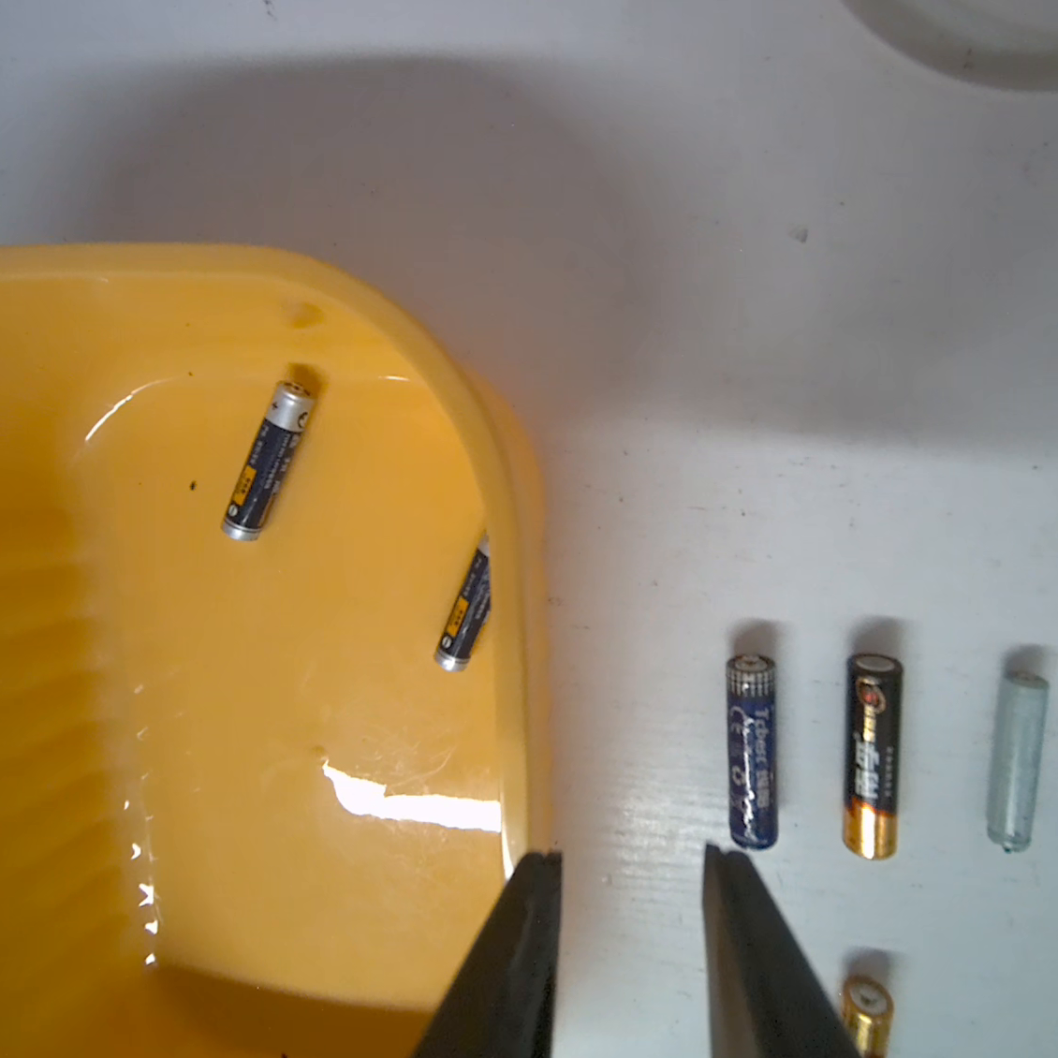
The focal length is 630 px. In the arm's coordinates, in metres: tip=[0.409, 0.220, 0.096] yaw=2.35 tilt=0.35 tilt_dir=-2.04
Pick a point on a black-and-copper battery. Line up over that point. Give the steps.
Black-and-copper battery: at (289, 410)
Spot straight below the gripper: (660, 676)
Error right in the picture ≈ -0.099 m
Error up in the picture ≈ 0.068 m
Picture right, in the arm's axes = (cos(yaw), sin(yaw)) = (cos(2.35), sin(2.35)) = (-0.703, 0.711)
Picture up, in the arm's axes = (-sin(yaw), cos(yaw)) = (-0.711, -0.703)
Move = error right × picture right + error up × picture up = -0.099 × (-0.703, 0.711) + 0.068 × (-0.711, -0.703) = (0.021, -0.118) m
New position = tip + move = (0.409, 0.220) + (0.021, -0.118) = (0.430, 0.102) m
Distance to move = √(0.021² + (-0.118)²) = 0.120 m
Already lined up (within 0.02 m)? 0.120 ≥ 0.02, so no
